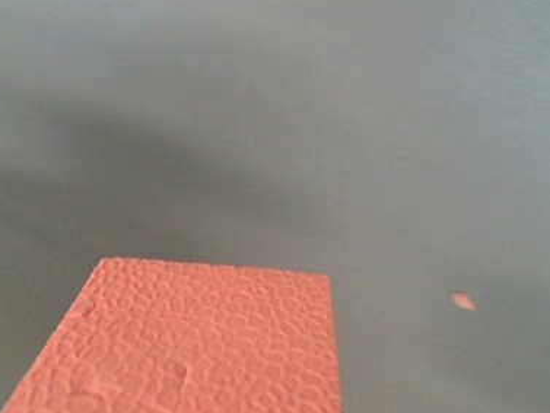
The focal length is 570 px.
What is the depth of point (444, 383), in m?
0.389
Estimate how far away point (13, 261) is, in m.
0.455
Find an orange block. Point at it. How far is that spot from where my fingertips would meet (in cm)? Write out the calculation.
Where the fingertips would meet: pixel (199, 390), depth ≈ 16.4 cm
Orange block: pixel (177, 407), depth ≈ 10.9 cm
Forward = object depth - fingertip depth = 10.9 - 16.4 = -5.5 cm
Right of the fingertips ≈ -0.1 cm
Down from the fingertips ≈ -1.7 cm
Distance = √(forward² + right² + down²) = √((-5.5)² + (-0.1)² + (-1.7)²) = 5.8 cm
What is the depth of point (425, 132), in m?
0.359
